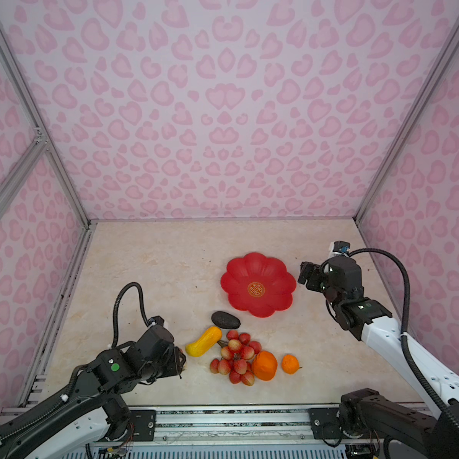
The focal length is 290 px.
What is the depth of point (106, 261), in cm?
111.3
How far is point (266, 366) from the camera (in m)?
0.785
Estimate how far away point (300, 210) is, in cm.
124.1
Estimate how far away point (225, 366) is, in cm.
78.7
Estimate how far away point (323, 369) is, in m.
0.845
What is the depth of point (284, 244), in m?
1.151
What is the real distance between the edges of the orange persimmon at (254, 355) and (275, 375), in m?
0.074
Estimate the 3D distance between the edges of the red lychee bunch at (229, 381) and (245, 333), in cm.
14.3
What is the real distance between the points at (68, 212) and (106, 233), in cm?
16.6
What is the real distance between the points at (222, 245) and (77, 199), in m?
0.623
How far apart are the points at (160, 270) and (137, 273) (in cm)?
8.3
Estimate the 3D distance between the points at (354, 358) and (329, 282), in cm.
35.9
